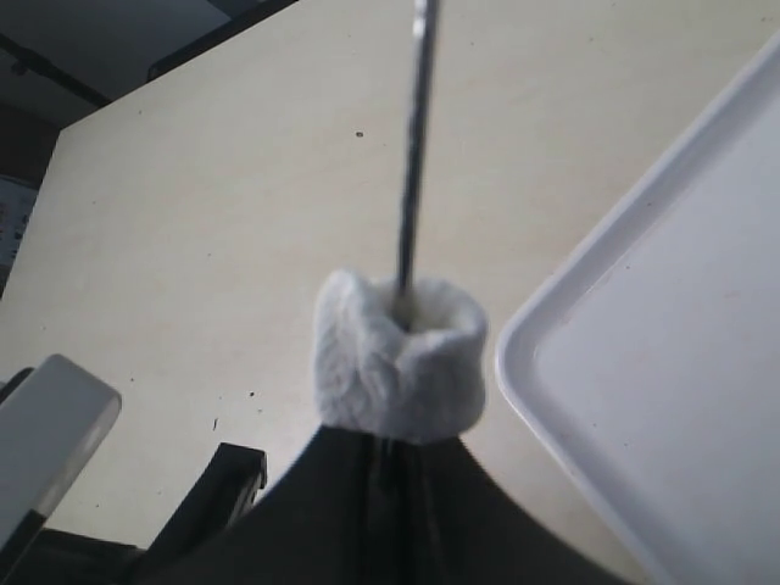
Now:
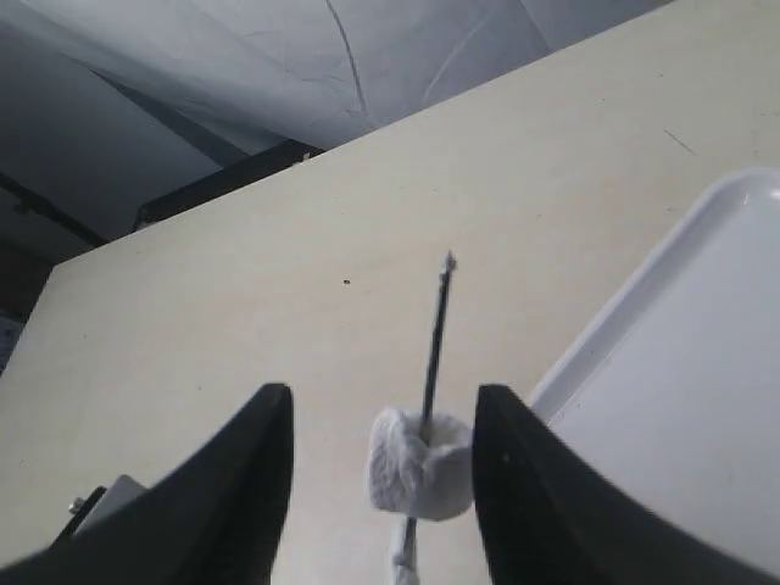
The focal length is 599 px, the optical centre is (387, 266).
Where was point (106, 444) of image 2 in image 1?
[123, 311]
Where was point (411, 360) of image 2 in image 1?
[434, 218]
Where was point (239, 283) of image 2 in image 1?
[245, 140]
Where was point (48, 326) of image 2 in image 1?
[59, 193]
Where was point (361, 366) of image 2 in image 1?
[378, 227]
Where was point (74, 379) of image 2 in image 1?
[89, 247]
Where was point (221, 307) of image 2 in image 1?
[227, 167]
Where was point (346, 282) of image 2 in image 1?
[359, 134]
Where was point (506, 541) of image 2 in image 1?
on the gripper
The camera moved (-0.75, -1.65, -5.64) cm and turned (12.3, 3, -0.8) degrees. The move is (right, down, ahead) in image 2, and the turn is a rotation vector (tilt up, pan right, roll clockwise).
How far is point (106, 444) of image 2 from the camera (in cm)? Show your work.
Same point in image 1: (123, 311)
Lens distortion: small
Without the rotation = (123, 311) rotated by (-12.3, -3, 0.8) degrees = (71, 443)
Parallax in x = 71 − 106 = -35 px
Pixels from centre = 71 − 387 = -316 px
Depth = (focal length × move right − pixels from centre × move ahead) / parallax = (599 × (-0.75) − (-316) × (-5.64)) / (-35) = (-449.25 − 1782.24) / (-35) = -2231.49 / (-35) = 63.8 cm
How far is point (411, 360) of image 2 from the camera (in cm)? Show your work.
Same point in image 1: (434, 218)
Lens distortion: small
Without the rotation = (434, 218) rotated by (-12.3, -3, 0.8) degrees = (402, 348)
Parallax in y = 348 − 360 = -12 px
Pixels from centre = 348 − 266 = 82 px
Depth = (focal length × move down − pixels from centre × move ahead) / parallax = (599 × (-1.65) − 82 × (-5.64)) / (-12) = (-988.35 − (-462.48)) / (-12) = -525.87 / (-12) = 43.8 cm
